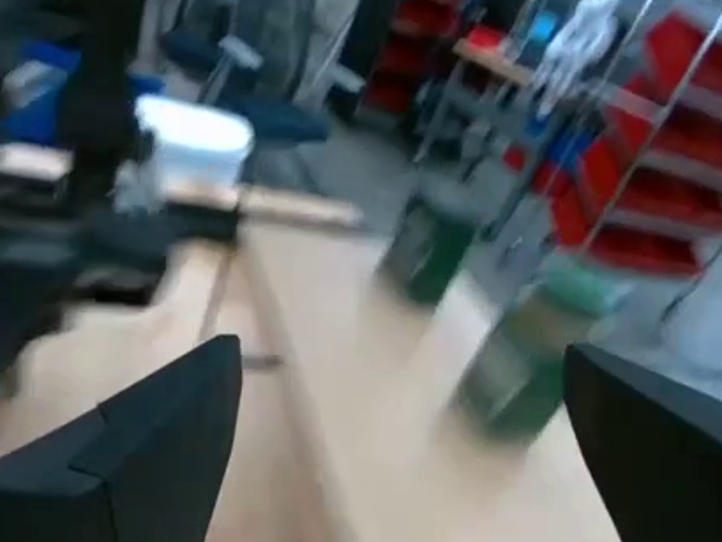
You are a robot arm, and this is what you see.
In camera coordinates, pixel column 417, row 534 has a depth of 25.5 centimetres.
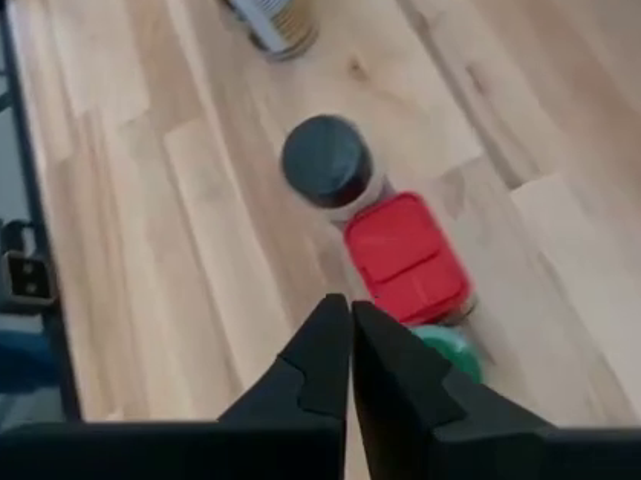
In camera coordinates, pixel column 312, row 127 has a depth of 25.4 centimetres.
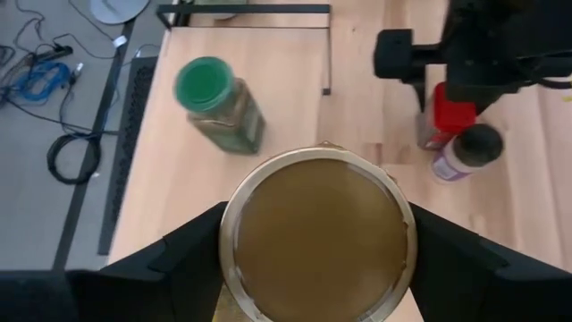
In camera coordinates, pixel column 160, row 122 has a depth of 32.6 centimetres.
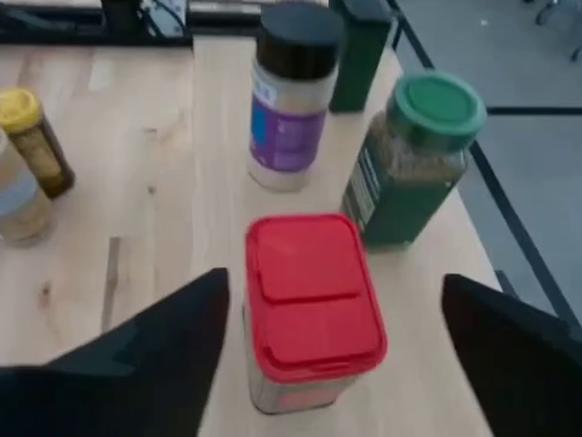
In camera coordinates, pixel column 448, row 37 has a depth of 233.0 centimetres.
